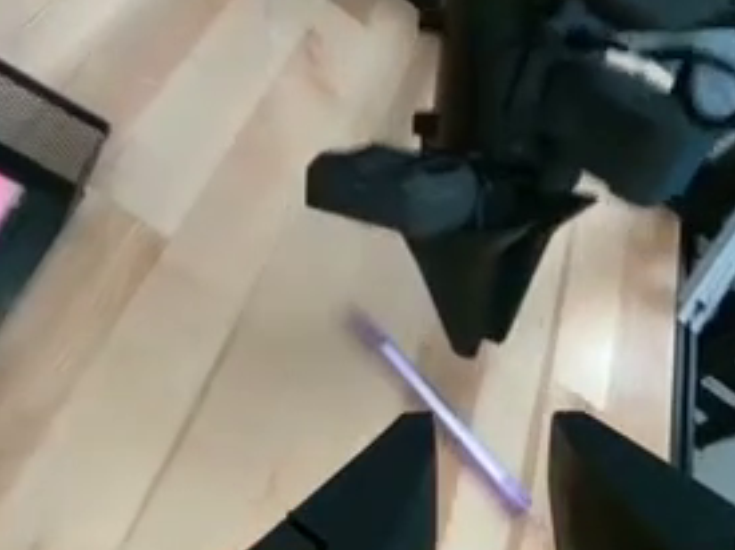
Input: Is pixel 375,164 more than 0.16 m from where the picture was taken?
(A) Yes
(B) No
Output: (A) Yes
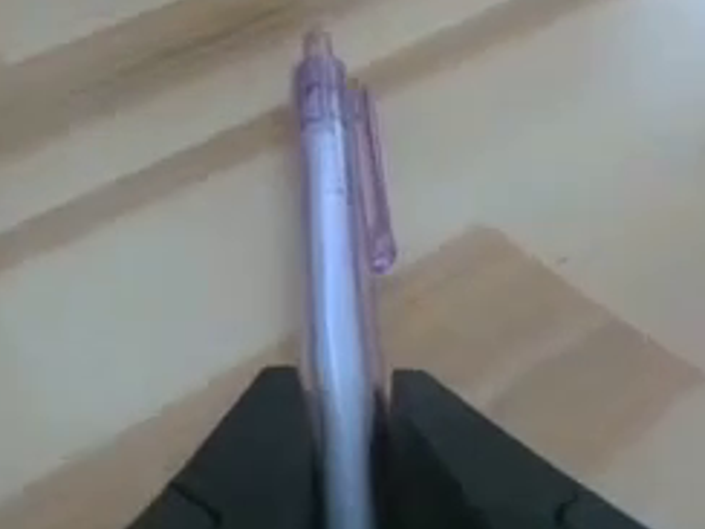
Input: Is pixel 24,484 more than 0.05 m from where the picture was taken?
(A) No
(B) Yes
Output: (B) Yes
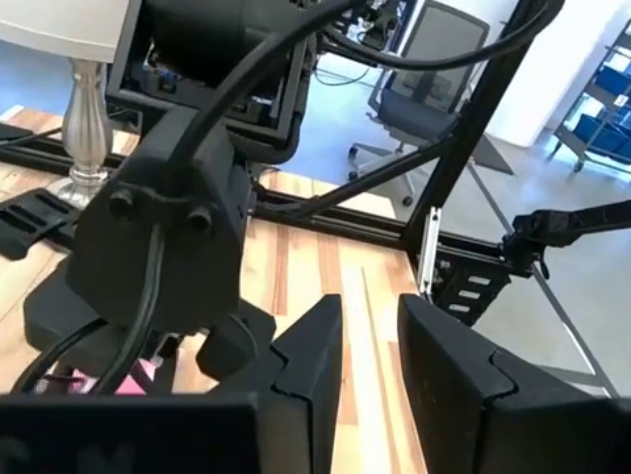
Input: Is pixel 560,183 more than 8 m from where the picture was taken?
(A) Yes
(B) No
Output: (B) No
